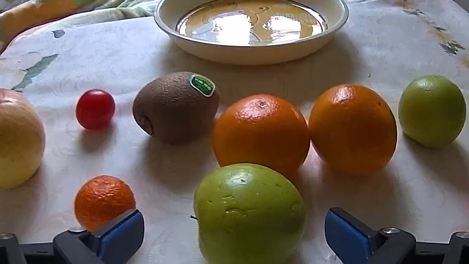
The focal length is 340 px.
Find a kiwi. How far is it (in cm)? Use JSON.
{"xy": [176, 106], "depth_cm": 20.6}
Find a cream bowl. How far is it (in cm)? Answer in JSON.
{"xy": [184, 0], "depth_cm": 36.4}
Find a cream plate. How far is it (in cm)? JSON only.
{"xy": [229, 18], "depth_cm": 35.4}
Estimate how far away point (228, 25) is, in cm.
34.3
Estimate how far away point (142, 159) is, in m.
0.220
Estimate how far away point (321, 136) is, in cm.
18.6
